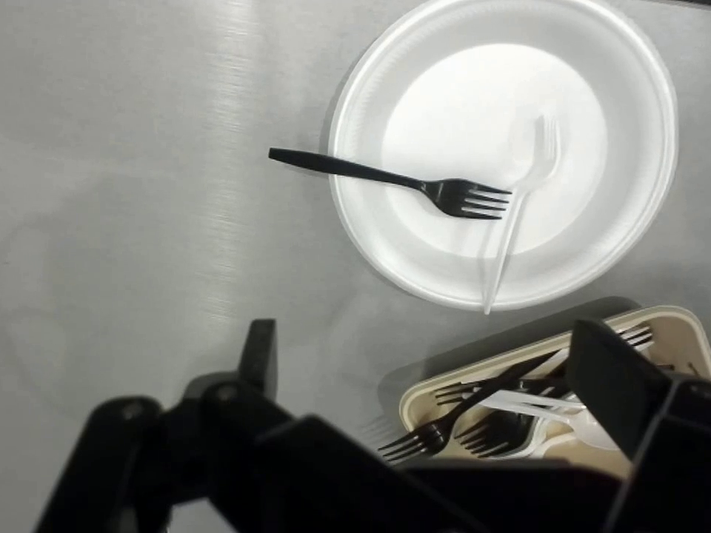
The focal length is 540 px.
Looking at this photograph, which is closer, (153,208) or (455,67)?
(455,67)

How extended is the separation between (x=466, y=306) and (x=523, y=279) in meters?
0.048

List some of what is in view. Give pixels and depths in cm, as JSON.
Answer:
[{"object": "white fork", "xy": [513, 215], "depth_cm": 41.5}, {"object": "black fork", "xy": [458, 198], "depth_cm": 40.3}, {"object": "white plate", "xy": [356, 96], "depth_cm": 37.7}]

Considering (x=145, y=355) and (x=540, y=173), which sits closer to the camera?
(x=540, y=173)

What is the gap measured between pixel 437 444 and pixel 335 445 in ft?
1.247

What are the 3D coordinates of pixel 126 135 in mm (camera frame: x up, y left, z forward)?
(104, 183, 422)

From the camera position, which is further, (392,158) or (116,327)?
(116,327)

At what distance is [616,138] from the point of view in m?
0.390

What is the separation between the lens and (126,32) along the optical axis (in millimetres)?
390

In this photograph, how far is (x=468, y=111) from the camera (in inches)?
15.48

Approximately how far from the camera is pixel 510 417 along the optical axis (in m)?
0.464

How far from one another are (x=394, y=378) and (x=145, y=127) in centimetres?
29.7

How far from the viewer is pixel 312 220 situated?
43.6 cm

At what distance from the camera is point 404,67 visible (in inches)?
14.94

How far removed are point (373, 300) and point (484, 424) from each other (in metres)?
0.142

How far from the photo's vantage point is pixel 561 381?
451 mm

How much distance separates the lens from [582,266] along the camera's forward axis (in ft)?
1.351

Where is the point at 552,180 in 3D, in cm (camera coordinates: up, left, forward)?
(6.3, -14.3, 40.7)
